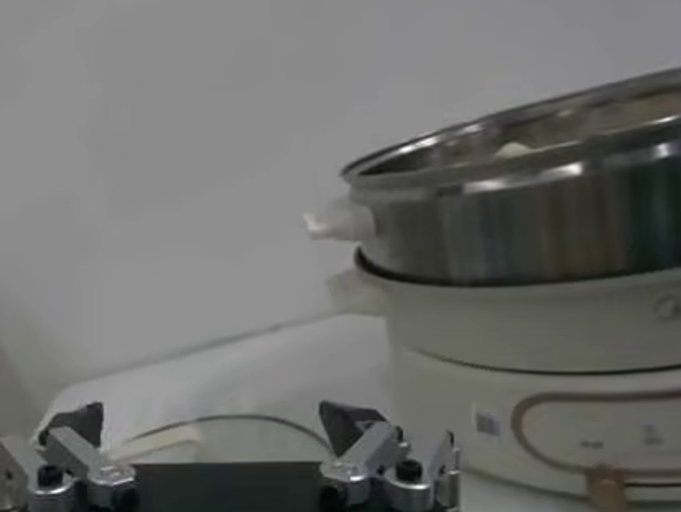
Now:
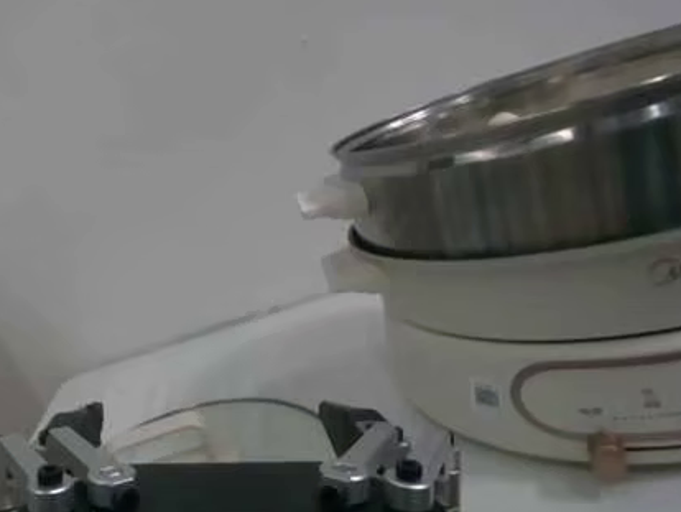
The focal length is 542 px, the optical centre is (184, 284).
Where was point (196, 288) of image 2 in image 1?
[199, 302]
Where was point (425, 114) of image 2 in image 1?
[435, 141]
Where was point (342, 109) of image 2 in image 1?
[353, 131]
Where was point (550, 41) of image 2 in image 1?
[560, 75]
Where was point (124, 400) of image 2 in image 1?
[123, 410]
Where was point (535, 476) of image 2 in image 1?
[533, 507]
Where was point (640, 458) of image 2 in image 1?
[640, 494]
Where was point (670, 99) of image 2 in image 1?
[680, 139]
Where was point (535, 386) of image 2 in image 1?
[537, 416]
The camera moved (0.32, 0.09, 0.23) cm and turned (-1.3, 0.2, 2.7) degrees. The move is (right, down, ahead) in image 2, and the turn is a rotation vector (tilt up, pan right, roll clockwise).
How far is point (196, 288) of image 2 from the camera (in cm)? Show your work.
Match in image 1: (199, 302)
Lens distortion: small
With the camera's turn undone = (199, 302) rotated by (1.3, -0.2, -2.7) degrees = (198, 289)
Disparity in x = 198 - 196 = 2 px, too small to triangulate
Depth ~ 76.7 cm
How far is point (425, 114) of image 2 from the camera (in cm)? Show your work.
Match in image 1: (435, 141)
Lens distortion: small
With the camera's turn undone = (435, 141) rotated by (1.3, -0.2, -2.7) degrees = (427, 116)
Disparity in x = 427 - 425 = 2 px, too small to triangulate
Depth ~ 49.3 cm
